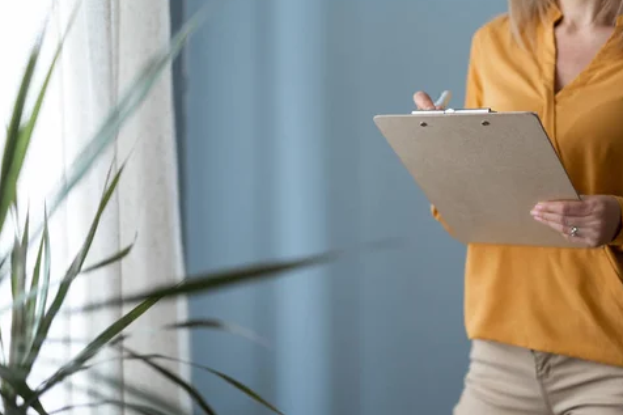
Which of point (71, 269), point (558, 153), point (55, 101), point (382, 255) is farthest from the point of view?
point (382, 255)

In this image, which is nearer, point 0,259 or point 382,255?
point 0,259

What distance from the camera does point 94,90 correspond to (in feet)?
6.24

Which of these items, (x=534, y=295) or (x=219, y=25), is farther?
(x=219, y=25)

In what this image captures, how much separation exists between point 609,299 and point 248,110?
3.58ft

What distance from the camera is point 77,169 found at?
3.43 ft

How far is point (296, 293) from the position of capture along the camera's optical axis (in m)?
2.37

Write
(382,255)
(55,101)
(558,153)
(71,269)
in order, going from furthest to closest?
(382,255) > (55,101) > (558,153) > (71,269)

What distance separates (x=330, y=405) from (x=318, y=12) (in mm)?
956

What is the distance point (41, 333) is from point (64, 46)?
0.96 meters

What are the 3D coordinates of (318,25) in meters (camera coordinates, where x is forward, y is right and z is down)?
(2.27, 0.02, -0.43)

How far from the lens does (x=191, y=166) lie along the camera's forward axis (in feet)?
8.08

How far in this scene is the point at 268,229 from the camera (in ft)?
7.85

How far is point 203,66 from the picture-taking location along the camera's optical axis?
2421mm

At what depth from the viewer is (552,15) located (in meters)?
1.76

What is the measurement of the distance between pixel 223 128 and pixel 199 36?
0.24 metres

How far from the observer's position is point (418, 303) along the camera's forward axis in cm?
222

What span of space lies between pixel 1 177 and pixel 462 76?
4.36 ft

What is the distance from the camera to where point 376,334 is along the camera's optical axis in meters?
2.28

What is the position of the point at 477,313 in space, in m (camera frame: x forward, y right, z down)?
(1.75, 0.31, 0.20)

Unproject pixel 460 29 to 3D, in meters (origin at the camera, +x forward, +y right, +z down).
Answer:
(2.11, 0.33, -0.40)

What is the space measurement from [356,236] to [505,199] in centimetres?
73

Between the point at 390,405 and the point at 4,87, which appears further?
the point at 390,405
